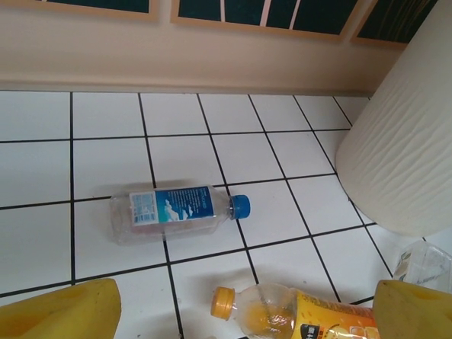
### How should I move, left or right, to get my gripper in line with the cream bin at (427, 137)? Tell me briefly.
Hmm, right.

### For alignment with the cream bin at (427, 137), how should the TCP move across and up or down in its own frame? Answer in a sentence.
Move 21.1cm right and 3.3cm down.

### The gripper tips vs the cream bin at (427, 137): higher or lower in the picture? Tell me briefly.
In the picture, the gripper tips appear lower than the cream bin at (427, 137).

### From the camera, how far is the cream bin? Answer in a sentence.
That's 34.6cm.

